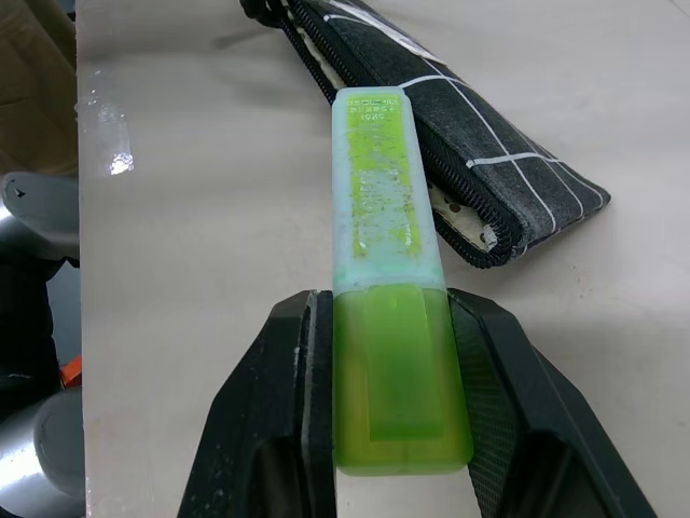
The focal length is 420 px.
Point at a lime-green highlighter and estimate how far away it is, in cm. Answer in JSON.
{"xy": [401, 410], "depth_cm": 7.2}
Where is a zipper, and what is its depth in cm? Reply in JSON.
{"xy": [439, 159], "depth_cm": 15.0}
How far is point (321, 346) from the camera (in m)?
0.07
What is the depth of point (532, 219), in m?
0.15
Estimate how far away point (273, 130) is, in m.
0.25
